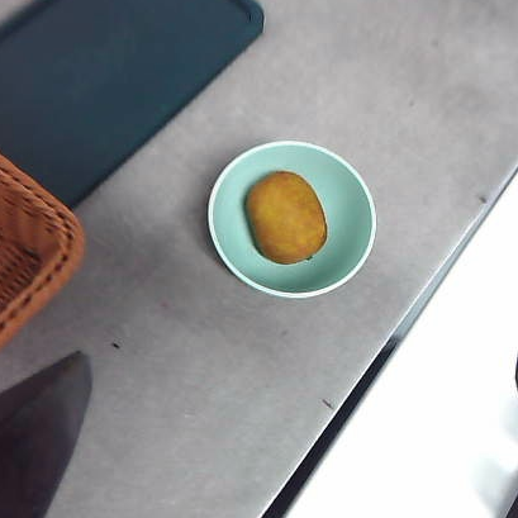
Operator: Which way to the golden oval fruit from the tool tip, left or right?
Robot: left
Operator: Would the golden oval fruit remain out ahead of the end effector after it moves 70 cm forward?
Robot: no
